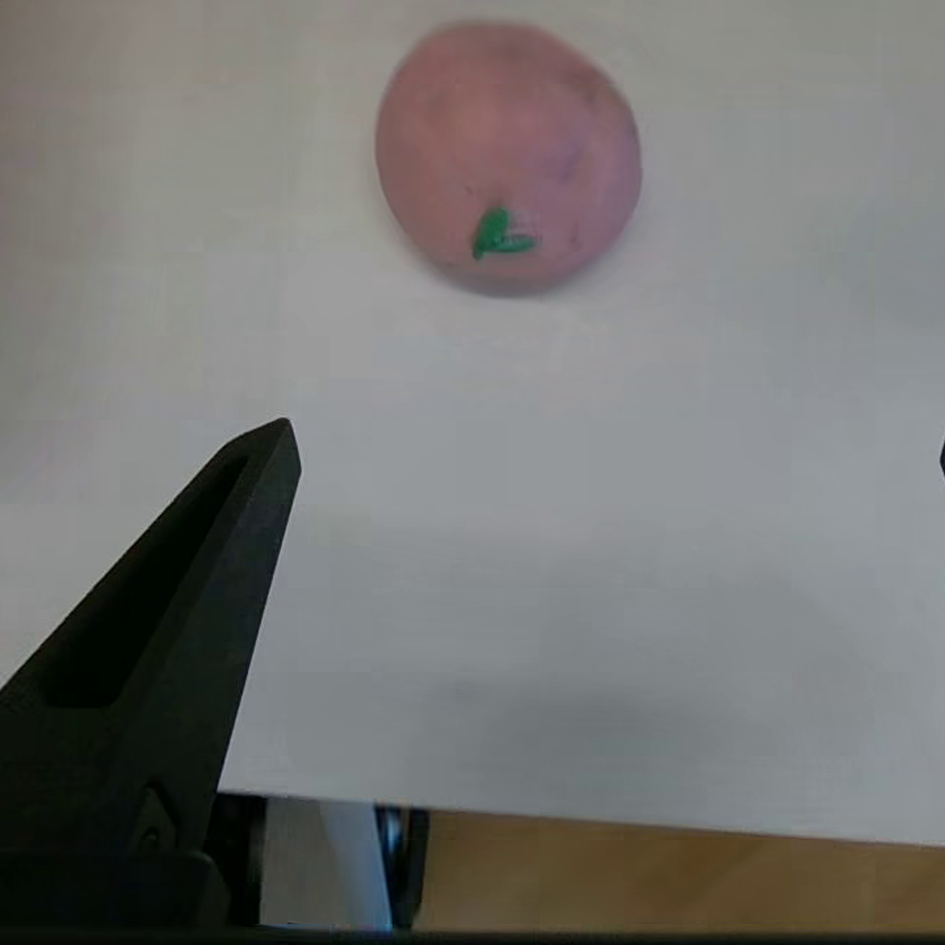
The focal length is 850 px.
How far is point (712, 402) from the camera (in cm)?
28.3
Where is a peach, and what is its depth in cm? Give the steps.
Position in the image: (507, 159)
Opposite edges: (395, 72), (614, 244)
Size in pixels = sqrt((614 - 395)^2 + (244 - 72)^2) = 278 px
Physical size: about 7.9 cm
Distance from the camera = focal length * physical size / size in pixels = 850 * 7.9 / 278 = 24.2 cm
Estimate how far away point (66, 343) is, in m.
0.265
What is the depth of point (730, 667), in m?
0.287
